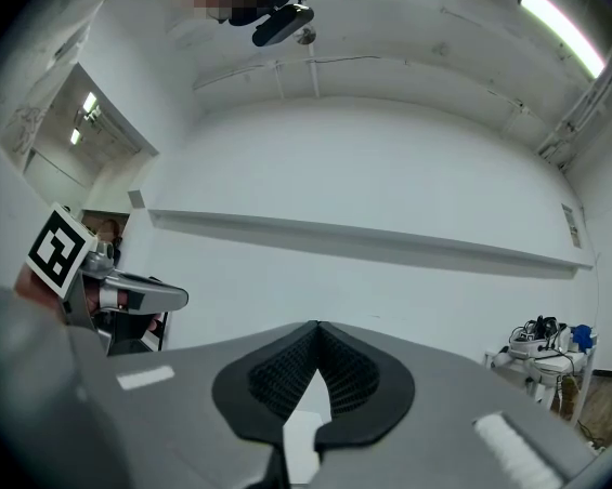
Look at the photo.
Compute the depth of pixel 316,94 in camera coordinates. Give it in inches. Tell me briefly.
The camera is separated from pixel 316,94 by 43.2 in.

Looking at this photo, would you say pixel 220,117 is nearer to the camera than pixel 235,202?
No

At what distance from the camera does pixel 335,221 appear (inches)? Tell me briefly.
The depth of pixel 335,221 is 29.8 in.

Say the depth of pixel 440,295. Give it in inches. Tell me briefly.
From the lens, pixel 440,295 is about 26.9 in away.

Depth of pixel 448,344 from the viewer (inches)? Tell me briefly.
Looking through the camera, pixel 448,344 is about 23.4 in away.

